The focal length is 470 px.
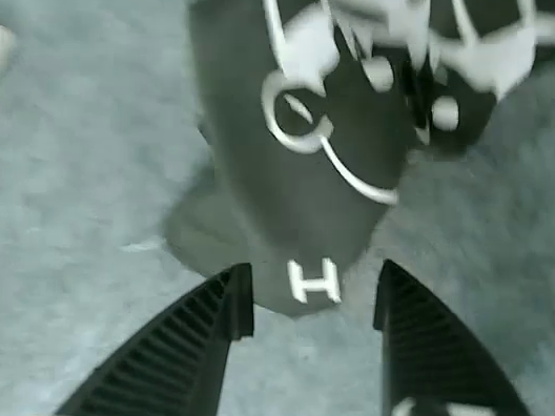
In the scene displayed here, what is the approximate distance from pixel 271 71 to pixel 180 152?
2.58 inches

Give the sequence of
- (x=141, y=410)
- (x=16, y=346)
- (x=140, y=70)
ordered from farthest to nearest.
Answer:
(x=16, y=346), (x=140, y=70), (x=141, y=410)

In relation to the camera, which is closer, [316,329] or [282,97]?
[282,97]

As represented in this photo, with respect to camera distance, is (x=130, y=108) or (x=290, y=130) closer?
(x=290, y=130)

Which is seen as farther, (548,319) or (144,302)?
(144,302)

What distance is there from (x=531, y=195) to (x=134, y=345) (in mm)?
204

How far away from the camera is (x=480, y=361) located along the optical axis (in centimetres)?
9.0

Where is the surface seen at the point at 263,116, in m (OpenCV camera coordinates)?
(-0.007, -0.045, 0.230)

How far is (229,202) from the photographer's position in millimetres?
251

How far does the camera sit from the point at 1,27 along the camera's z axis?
25.6cm

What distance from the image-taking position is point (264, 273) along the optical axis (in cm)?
25.0

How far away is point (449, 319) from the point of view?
0.104 metres

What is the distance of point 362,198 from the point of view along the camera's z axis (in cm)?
23.1

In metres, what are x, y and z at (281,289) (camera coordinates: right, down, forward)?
(0.002, 0.043, 0.249)

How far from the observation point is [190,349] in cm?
9.9

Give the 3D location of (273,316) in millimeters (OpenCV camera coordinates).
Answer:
(-2, 59, 258)

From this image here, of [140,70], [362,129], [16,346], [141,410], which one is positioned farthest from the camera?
[16,346]

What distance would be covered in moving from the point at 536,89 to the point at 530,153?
3.0 cm

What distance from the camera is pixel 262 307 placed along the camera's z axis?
0.848 feet

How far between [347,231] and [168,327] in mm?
144

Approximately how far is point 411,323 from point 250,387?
185mm

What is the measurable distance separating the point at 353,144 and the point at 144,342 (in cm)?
15.1

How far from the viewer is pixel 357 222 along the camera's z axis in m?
0.235
